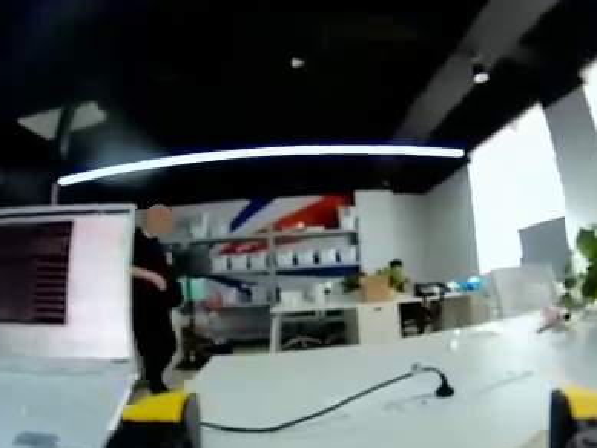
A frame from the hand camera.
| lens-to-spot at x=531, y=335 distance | 2.4 feet. |
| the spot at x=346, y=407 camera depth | 1.6 feet. |
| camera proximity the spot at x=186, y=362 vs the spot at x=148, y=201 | The spot at x=186, y=362. |
